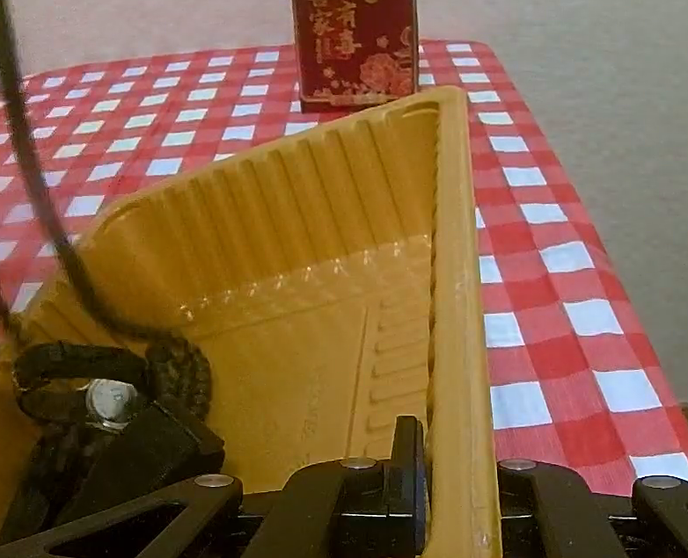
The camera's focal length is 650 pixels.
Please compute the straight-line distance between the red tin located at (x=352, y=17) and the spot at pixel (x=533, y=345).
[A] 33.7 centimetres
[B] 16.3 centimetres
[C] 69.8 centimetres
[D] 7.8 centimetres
A
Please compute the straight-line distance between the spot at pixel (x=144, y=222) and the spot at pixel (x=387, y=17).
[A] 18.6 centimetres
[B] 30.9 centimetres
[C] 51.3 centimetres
B
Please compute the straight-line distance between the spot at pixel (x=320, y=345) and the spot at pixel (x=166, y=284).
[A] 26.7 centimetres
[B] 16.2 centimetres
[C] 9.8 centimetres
C
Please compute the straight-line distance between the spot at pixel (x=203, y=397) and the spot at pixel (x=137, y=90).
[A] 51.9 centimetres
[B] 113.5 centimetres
A
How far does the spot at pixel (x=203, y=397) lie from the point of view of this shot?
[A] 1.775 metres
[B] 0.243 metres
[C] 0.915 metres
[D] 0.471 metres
B
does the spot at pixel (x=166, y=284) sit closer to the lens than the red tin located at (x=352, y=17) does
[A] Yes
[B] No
A
